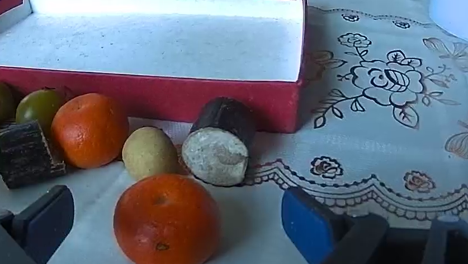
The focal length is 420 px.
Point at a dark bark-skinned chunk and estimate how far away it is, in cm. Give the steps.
Position in the image: (24, 153)
Edges: (11, 124), (38, 183)
Apparent span = sqrt((38 - 11)**2 + (183 - 124)**2) = 65 px
True span ~ 3.4 cm
Depth = focal length * true span / apparent span = 420 * 3.4 / 65 = 22.0 cm
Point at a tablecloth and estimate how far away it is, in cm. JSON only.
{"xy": [441, 139], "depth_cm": 21.6}
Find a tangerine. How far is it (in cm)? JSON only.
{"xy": [167, 222], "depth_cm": 15.3}
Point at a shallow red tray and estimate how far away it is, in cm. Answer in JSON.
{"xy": [269, 103], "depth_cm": 23.0}
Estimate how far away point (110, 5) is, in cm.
44.0
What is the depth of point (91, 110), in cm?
22.0
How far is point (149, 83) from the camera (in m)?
0.242
